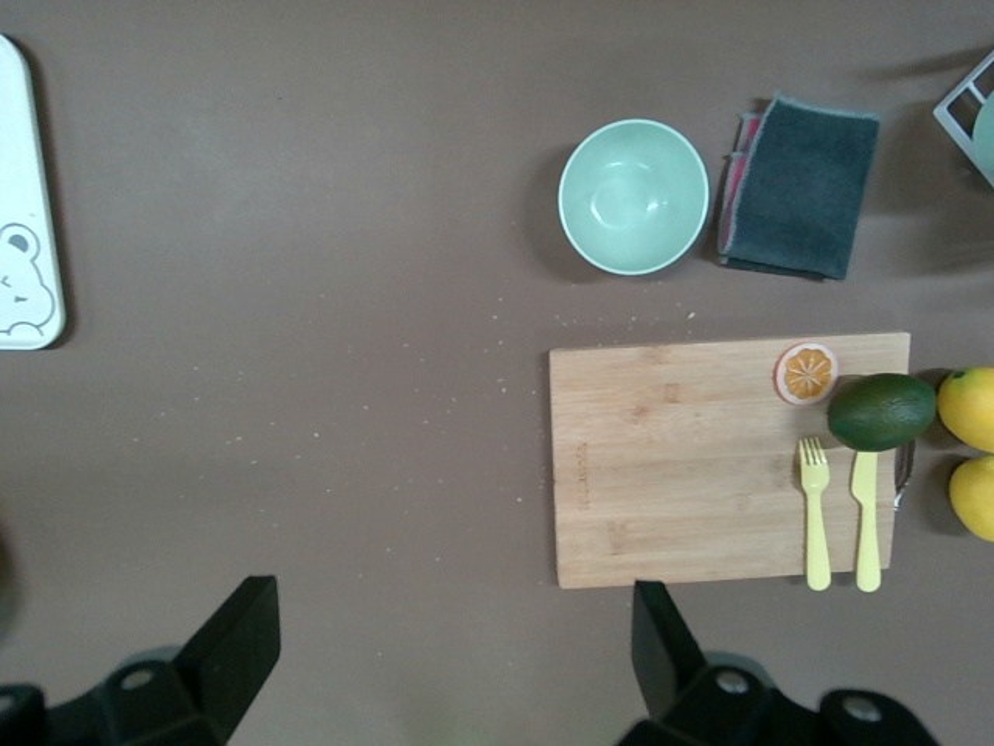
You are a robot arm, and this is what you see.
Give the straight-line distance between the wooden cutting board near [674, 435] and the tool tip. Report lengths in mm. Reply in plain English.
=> The gap is 427 mm.
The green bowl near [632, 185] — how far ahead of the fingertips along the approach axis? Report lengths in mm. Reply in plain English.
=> About 367 mm.
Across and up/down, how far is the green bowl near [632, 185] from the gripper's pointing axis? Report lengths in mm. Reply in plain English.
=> Aligning the claw with the green bowl near [632, 185] in gripper coordinates takes 126 mm to the right and 179 mm up.
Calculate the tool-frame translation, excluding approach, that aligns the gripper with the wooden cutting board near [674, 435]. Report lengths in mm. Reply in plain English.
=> Move the gripper 175 mm to the right and 41 mm down.
